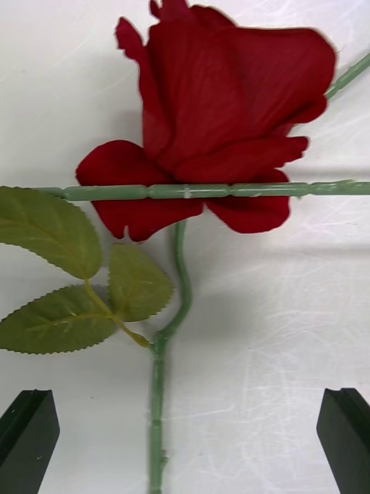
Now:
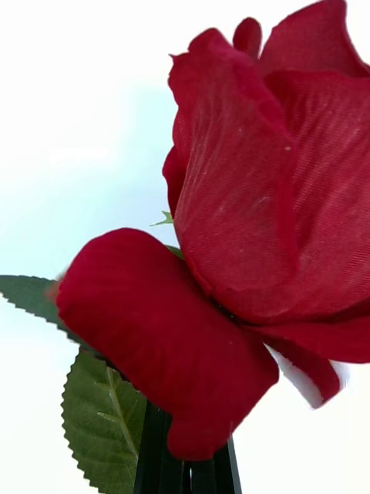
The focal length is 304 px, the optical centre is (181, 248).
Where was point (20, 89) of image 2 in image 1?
out of view
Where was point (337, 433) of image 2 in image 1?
[137, 479]
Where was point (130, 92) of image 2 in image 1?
out of view
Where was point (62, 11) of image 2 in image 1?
out of view
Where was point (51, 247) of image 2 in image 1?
out of view
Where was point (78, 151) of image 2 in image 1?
out of view
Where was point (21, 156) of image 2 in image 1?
out of view
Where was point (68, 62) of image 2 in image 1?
out of view
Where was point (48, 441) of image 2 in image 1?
out of view
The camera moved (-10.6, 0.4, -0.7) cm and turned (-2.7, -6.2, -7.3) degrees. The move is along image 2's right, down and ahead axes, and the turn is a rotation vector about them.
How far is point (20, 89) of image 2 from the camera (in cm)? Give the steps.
Match in image 1: out of view, so can't triangulate
Depth ≈ 18.0 cm
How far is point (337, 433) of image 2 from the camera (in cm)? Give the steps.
Match in image 1: (137, 479)
Lens distortion: too large to triangulate
Depth ≈ 16.6 cm
